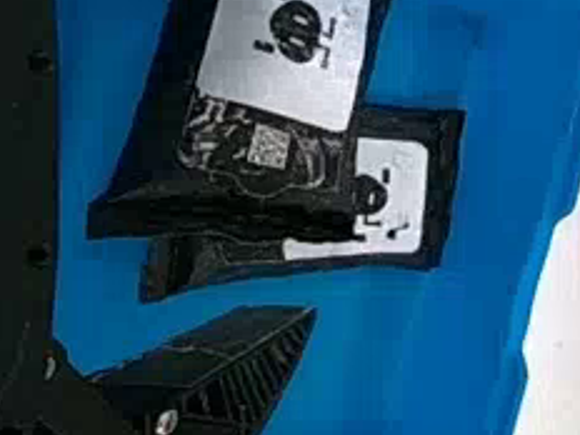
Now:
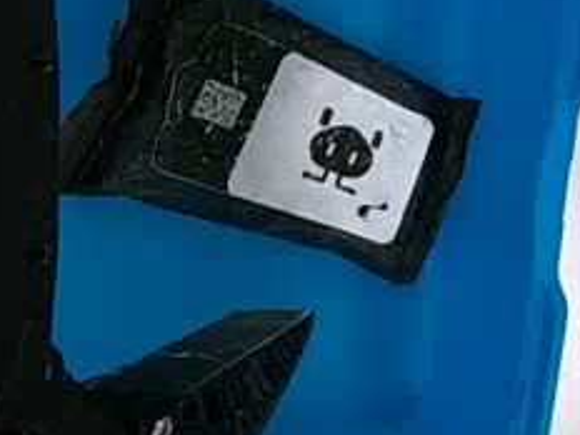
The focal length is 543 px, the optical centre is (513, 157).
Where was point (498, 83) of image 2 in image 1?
[492, 191]
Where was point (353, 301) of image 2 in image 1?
[348, 350]
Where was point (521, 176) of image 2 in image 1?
[504, 270]
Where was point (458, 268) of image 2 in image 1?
[439, 330]
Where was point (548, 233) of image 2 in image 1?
[521, 317]
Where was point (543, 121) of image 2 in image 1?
[528, 232]
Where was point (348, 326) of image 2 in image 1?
[341, 370]
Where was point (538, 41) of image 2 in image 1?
[531, 168]
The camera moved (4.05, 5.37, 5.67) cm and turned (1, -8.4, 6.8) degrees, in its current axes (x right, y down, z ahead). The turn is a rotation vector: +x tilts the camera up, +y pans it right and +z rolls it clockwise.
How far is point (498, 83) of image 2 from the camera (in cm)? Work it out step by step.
Same point in image 1: (492, 191)
Lens distortion: small
With the camera's turn undone = (492, 191) rotated by (-1, 8.4, -6.8) degrees = (576, 198)
Parallax in y = 198 - 83 = 115 px
Pixels from centre = 198 - 157 = 41 px
Depth = (focal length * move down - pixels from centre * move ahead) / parallax = (543 * 5.37 - 41 * 5.67) / 115 = (2915.91 - 232.47) / 115 = 2683.44 / 115 = 23.3 cm
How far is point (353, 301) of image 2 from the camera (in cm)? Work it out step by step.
Same point in image 1: (348, 350)
Lens distortion: small
With the camera's turn undone = (348, 350) rotated by (-1, 8.4, -6.8) degrees = (455, 368)
Parallax in x = 455 - 353 = 102 px
Pixels from centre = 455 - 513 = -58 px
Depth = (focal length * move right - pixels from centre * move ahead) / parallax = (543 * 4.05 - (-58) * 5.67) / 102 = (2199.15 - (-328.86)) / 102 = 2528.01 / 102 = 24.8 cm
